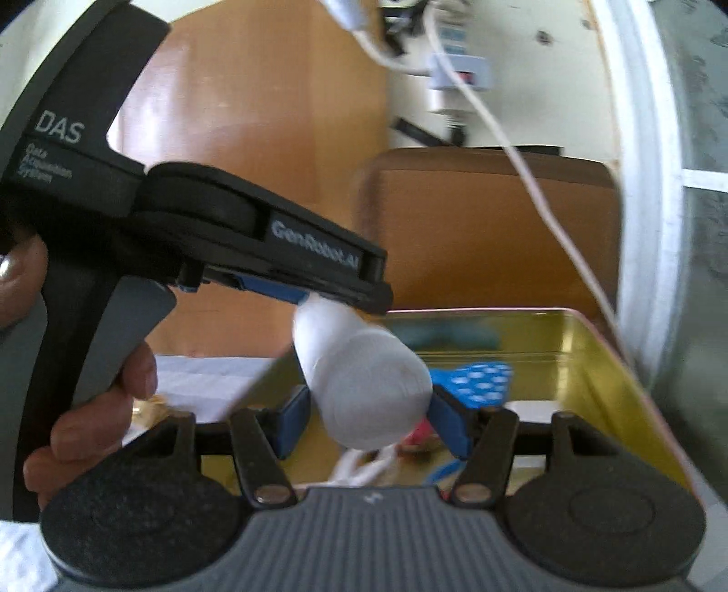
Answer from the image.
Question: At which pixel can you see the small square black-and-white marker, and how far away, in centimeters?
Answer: I don't see the small square black-and-white marker anywhere in the frame.

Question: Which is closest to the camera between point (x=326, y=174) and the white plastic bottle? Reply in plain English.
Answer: Pretty sure it's the white plastic bottle.

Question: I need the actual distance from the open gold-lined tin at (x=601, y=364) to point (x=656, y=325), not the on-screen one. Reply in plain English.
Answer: Roughly 25.1cm.

